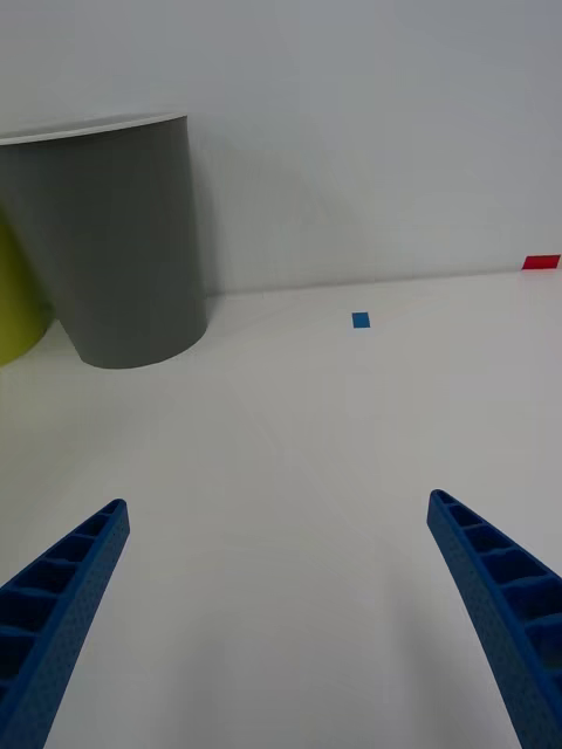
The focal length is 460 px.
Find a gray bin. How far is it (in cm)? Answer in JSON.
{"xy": [114, 229], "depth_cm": 44.5}
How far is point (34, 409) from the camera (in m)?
0.508
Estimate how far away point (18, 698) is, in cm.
9.4
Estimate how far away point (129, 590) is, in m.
0.308
